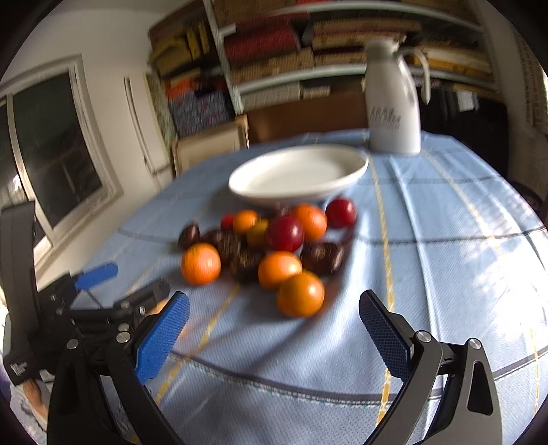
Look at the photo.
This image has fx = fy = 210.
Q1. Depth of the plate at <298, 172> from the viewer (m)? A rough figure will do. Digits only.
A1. 0.41

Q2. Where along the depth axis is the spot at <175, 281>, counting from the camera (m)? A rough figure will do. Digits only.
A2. 0.24

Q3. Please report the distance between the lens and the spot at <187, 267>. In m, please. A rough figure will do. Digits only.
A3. 0.20

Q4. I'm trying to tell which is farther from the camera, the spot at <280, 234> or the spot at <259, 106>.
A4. spot at <259, 106>

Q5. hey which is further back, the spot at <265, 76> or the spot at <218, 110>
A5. spot at <218, 110>

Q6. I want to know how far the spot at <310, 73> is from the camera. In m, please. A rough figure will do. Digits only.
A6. 0.96

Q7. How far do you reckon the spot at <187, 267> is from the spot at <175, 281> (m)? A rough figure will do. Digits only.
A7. 0.05

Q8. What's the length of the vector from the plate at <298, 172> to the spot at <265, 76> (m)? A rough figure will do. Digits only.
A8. 1.05

